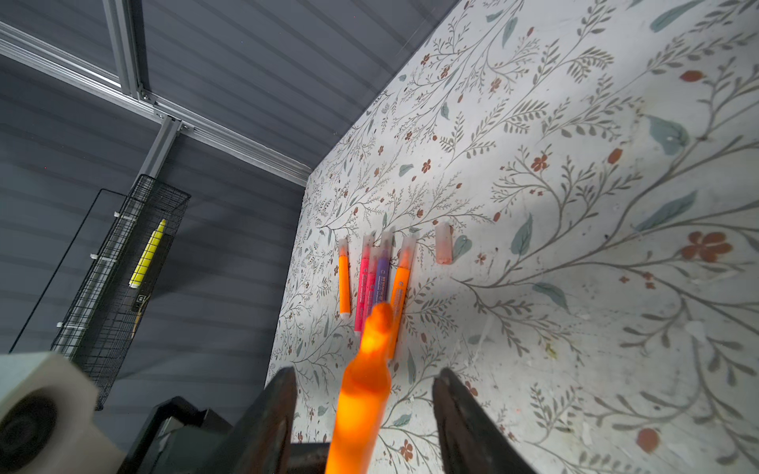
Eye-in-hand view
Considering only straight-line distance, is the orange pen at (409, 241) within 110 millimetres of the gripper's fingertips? No.
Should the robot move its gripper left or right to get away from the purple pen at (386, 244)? Left.
